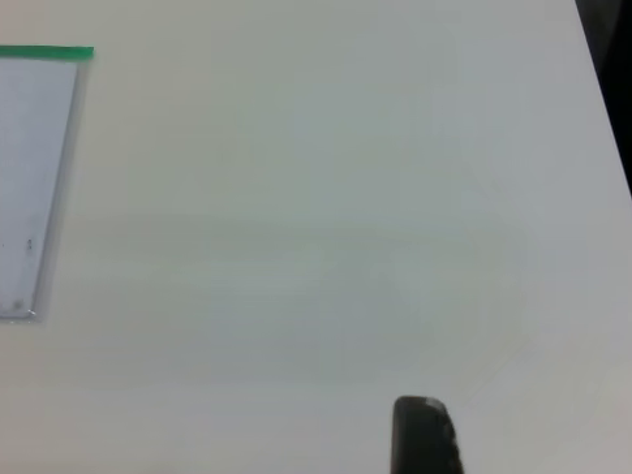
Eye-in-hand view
| depth to the surface at (50, 209) | 21 inches. |
| depth reading for the surface at (593, 142) | 24 inches. |
| the surface at (74, 337) camera distance | 19 inches. |
| farther from camera (the surface at (442, 330) vs the surface at (463, 111)) | The surface at (463, 111). |
| the surface at (21, 300) depth (from camera) | 20 inches. |
